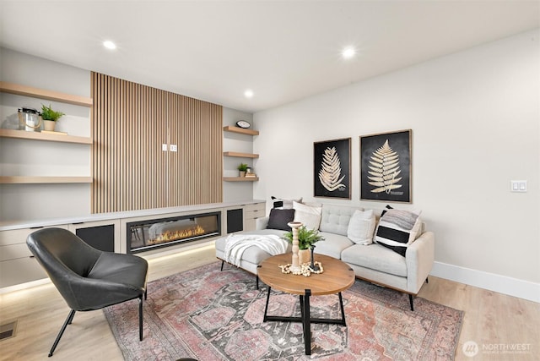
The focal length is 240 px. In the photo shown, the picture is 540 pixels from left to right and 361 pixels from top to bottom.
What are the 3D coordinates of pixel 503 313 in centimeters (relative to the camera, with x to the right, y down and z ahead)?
(220, 125, 223)

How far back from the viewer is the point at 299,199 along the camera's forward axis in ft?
13.8

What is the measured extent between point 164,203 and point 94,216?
1.10m

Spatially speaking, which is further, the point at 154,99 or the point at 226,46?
the point at 154,99

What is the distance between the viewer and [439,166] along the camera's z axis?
3.03 meters

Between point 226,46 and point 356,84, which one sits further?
point 356,84

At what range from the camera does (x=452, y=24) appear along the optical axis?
92.8 inches

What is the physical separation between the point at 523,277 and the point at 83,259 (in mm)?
4513

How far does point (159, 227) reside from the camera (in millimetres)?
3791

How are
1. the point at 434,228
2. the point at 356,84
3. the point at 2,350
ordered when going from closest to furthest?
the point at 2,350 → the point at 434,228 → the point at 356,84

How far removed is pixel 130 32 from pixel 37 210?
8.30 ft

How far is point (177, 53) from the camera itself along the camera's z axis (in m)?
2.92

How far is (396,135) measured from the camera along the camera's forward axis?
336 cm

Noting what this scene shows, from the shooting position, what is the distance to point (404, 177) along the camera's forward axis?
3287 mm

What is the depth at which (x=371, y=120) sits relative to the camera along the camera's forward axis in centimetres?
364

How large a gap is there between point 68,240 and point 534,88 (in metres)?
4.91

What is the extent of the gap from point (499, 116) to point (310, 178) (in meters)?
2.66

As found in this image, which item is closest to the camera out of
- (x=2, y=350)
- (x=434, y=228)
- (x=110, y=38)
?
(x=2, y=350)

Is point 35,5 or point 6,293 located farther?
point 6,293

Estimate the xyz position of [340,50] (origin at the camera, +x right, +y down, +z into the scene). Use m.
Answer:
(0.85, -1.56, 2.84)

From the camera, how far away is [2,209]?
2.81 metres

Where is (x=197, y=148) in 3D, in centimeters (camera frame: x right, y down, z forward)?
(-142, -63, 467)

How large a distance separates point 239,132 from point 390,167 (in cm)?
312
